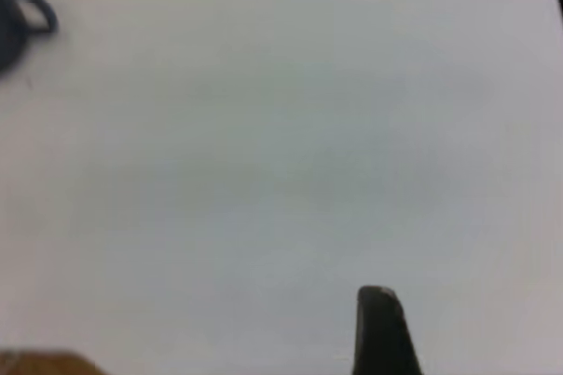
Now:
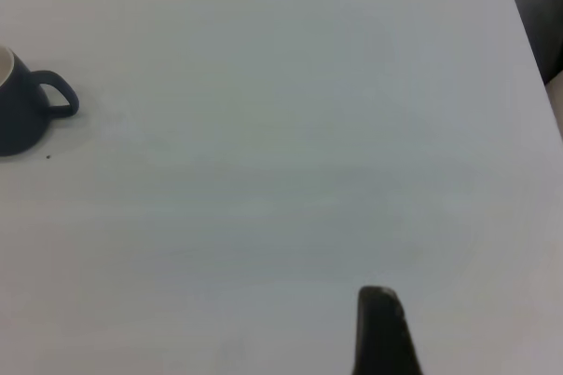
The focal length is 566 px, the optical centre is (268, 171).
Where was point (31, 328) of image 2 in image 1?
[16, 262]
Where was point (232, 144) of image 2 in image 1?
[225, 72]
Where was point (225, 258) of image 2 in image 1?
[217, 193]
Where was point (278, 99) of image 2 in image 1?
[275, 22]
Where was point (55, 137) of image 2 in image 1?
[34, 58]
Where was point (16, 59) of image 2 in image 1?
out of view
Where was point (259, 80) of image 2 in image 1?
[255, 0]
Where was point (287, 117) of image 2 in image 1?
[285, 43]
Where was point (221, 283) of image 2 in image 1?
[213, 219]
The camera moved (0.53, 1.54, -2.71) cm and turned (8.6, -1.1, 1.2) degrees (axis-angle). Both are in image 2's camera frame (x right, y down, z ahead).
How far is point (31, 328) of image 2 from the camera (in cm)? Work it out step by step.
Match in image 1: (16, 262)
Lens distortion: small
With the camera's turn undone = (16, 262) rotated by (-8.6, 1.1, -1.2) degrees = (23, 356)
Disparity in y = 356 - 328 = 28 px
Pixels from centre = 356 - 171 = 185 px
Depth = (focal length * move down - pixels from centre * move ahead) / disparity = (566 * 1.54 - 185 * (-2.71)) / 28 = (871.64 - (-501.35)) / 28 = 1372.99 / 28 = 49.0 cm
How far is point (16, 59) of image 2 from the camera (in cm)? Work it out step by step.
Match in image 1: out of view, so can't triangulate
Estimated depth: about 52.8 cm
